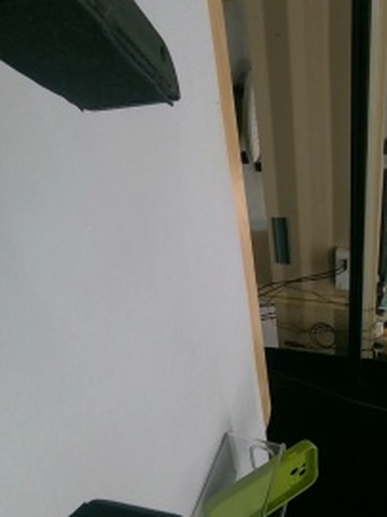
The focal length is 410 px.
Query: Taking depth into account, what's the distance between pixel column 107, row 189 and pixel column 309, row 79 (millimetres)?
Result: 1263 mm
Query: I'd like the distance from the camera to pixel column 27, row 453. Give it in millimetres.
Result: 219 mm
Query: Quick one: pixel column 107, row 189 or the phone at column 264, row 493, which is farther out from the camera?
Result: the phone at column 264, row 493
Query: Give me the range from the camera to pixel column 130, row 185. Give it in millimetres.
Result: 292 mm
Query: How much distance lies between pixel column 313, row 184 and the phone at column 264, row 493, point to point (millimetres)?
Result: 1244 mm
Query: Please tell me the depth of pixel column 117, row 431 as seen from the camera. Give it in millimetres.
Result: 295 mm
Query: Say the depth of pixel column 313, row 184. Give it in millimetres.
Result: 1502 mm
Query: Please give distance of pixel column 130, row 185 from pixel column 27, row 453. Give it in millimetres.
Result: 177 mm
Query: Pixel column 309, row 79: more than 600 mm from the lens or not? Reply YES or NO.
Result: YES
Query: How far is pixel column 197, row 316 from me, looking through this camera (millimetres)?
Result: 408 mm
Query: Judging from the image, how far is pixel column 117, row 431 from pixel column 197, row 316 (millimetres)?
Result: 144 mm
